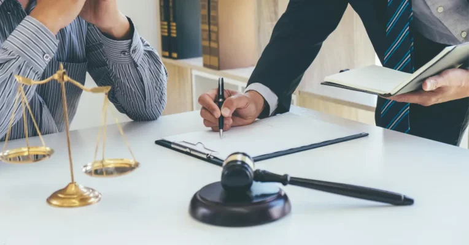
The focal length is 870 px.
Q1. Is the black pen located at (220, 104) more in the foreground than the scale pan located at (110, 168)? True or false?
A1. false

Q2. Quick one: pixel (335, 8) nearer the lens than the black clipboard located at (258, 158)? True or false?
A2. false

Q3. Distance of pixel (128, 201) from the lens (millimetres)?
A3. 1363 mm

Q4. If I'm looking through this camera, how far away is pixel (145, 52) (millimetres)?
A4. 1924 mm

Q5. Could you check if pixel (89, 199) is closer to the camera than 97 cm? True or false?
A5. false

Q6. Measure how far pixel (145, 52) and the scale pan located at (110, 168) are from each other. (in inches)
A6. 24.2 in

